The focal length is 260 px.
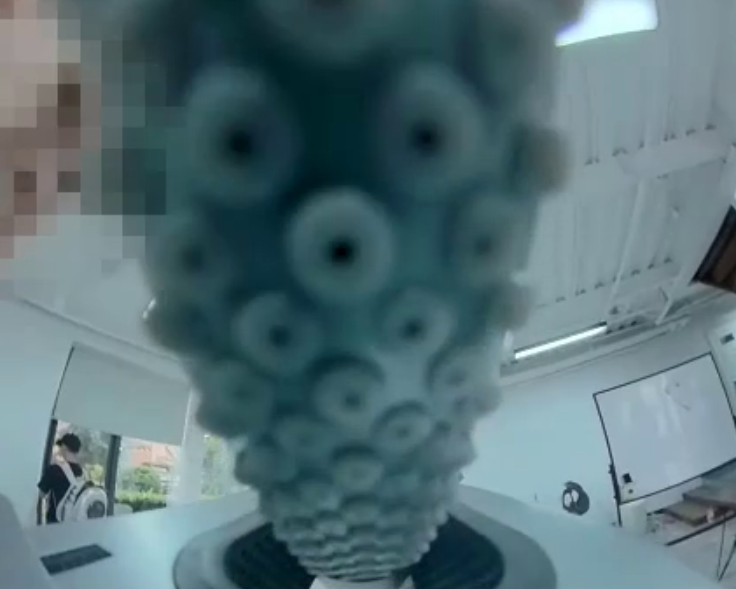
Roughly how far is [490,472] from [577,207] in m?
3.619

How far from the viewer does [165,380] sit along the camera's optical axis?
2616 millimetres

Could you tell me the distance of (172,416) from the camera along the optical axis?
249.6 centimetres

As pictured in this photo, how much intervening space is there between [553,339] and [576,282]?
71.5 centimetres

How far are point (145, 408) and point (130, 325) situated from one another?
95.5cm

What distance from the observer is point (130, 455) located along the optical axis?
190.8cm

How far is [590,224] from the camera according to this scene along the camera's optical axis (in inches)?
69.61

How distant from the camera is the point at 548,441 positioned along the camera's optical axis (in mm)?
2950

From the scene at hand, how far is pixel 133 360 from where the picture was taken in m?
2.318

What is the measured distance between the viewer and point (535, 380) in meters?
3.495

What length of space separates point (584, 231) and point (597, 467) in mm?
3134

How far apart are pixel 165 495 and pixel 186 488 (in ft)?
0.972

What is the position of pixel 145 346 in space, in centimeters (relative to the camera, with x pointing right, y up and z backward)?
(-250.3, -47.8, -241.2)

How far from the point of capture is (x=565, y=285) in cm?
236.6

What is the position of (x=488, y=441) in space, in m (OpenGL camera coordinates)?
(1.877, -2.176, -3.403)

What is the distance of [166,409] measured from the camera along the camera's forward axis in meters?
2.485

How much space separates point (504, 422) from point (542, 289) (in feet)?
7.401

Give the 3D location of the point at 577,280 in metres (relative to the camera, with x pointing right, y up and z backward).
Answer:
(2.111, 0.227, -2.306)
